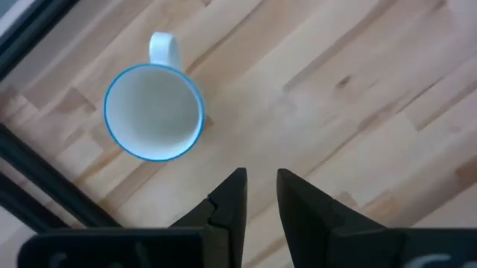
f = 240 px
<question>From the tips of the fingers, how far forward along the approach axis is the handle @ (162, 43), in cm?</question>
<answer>12.5cm</answer>
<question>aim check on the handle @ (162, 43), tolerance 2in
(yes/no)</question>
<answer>no</answer>
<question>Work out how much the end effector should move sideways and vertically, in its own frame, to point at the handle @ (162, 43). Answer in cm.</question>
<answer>7.8cm left, 6.0cm up</answer>
